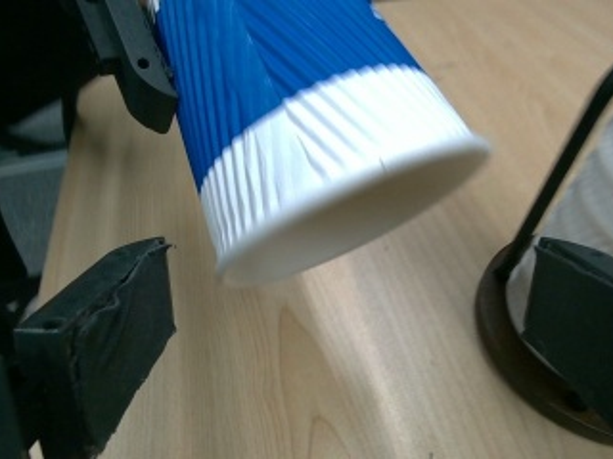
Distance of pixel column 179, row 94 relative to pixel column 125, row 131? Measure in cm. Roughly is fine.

Close to 24 centimeters.

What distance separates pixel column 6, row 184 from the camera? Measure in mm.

I'd say 1150 millimeters.

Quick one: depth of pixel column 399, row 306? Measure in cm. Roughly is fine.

That's 21 centimeters.

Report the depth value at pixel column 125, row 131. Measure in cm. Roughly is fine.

Depth: 32 centimeters.

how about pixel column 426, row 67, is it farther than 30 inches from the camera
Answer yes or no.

No.

